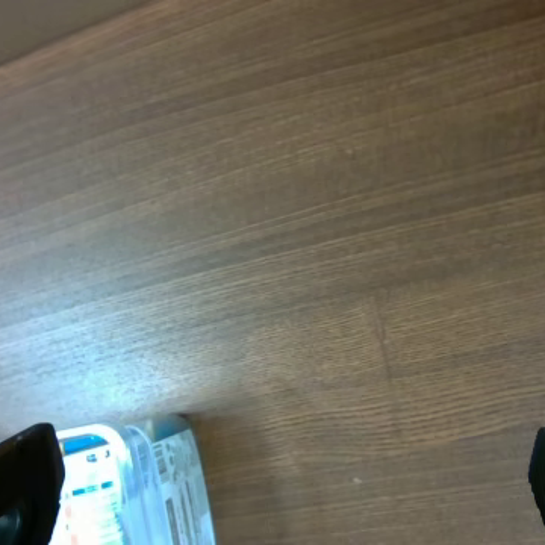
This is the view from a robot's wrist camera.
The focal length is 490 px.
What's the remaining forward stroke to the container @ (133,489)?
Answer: 12.4 cm
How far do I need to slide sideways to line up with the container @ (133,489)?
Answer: Left 9.8 cm
